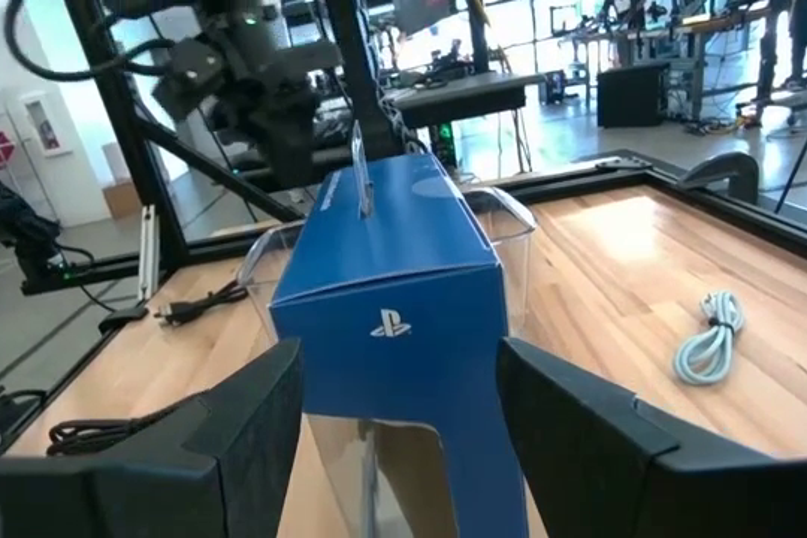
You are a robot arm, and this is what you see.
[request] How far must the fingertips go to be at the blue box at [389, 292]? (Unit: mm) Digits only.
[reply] 24
